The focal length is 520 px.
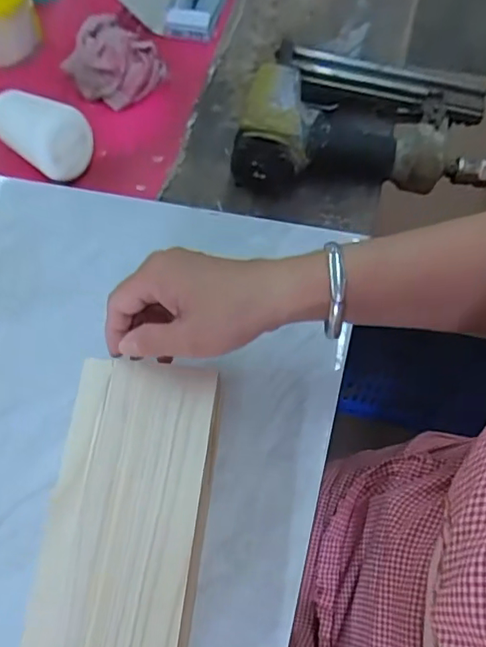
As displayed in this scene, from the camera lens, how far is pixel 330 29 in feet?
2.28

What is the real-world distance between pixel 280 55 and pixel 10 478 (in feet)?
1.60

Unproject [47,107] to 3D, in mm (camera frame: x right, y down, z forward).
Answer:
(-189, -192, 566)

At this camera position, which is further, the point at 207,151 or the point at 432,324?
the point at 207,151

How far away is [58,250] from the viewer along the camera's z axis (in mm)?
524

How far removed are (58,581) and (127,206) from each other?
36.1 centimetres

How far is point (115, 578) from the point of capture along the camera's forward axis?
31.3 cm

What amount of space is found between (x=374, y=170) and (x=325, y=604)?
0.41 meters

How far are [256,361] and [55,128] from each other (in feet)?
1.01

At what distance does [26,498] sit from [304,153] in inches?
15.55

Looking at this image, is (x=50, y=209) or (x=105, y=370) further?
(x=50, y=209)

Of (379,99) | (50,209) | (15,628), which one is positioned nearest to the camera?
(15,628)

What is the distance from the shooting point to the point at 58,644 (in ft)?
0.96

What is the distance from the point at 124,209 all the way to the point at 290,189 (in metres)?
0.16

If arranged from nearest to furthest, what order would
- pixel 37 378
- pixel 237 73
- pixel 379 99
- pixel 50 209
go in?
pixel 37 378
pixel 50 209
pixel 379 99
pixel 237 73

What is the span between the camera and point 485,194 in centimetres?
56.6

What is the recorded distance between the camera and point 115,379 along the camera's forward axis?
0.38m

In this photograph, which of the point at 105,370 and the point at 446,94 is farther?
the point at 446,94

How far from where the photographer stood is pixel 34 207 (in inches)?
21.40

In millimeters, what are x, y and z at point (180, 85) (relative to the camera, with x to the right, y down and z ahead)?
(-72, -247, 668)

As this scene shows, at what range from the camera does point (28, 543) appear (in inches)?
14.90

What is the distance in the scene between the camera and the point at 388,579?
36.0 centimetres

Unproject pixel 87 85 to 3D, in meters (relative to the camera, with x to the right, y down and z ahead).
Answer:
(-0.168, -0.237, 0.639)
